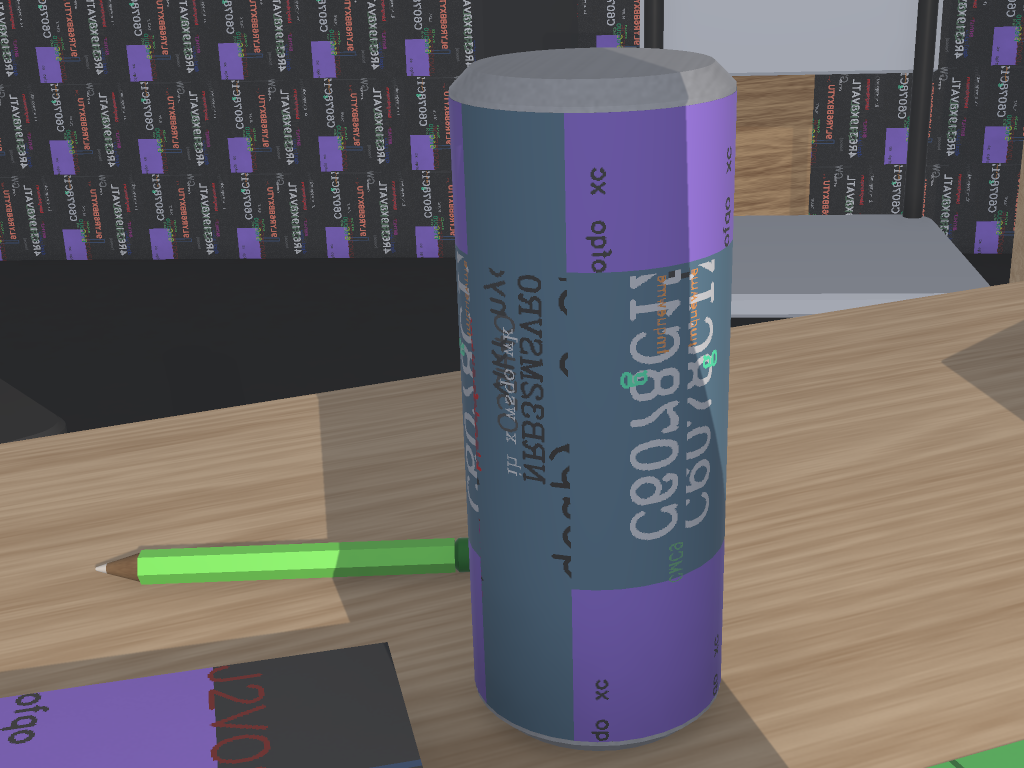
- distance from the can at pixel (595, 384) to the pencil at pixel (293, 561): 13 centimeters.
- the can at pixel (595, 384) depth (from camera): 24 centimeters.
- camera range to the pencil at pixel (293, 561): 34 centimeters.
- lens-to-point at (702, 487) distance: 26 centimeters.
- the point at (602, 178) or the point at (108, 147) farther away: The point at (108, 147).
